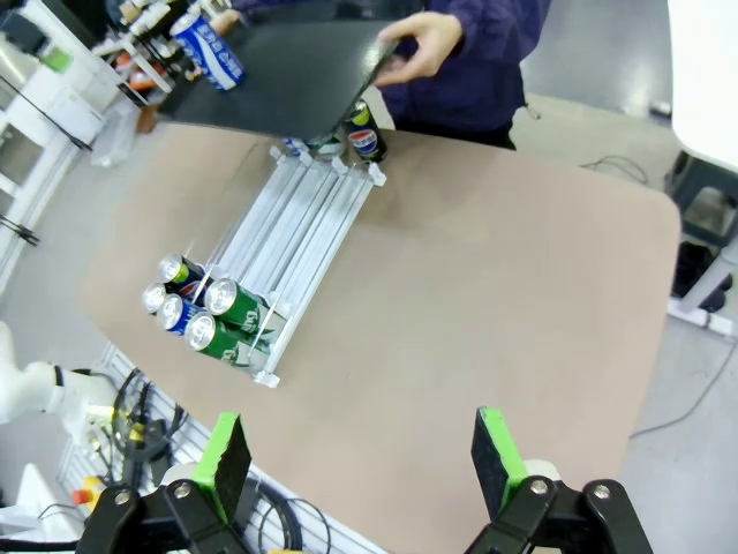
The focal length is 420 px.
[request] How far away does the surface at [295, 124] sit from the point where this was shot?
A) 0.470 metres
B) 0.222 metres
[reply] A
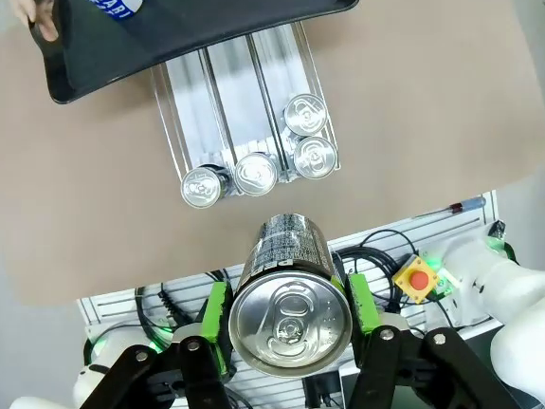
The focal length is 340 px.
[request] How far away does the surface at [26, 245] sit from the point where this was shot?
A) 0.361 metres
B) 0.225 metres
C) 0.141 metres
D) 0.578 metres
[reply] D
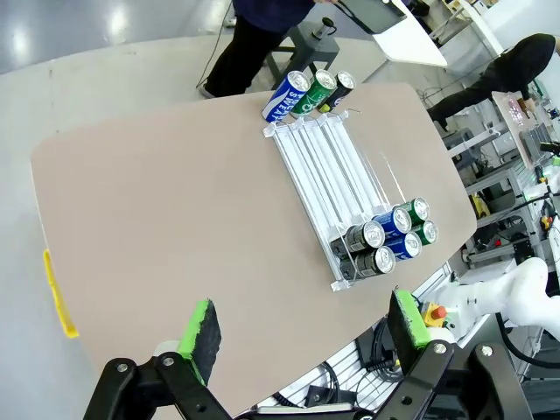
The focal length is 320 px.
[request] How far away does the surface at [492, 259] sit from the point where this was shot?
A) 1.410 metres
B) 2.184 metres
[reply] B
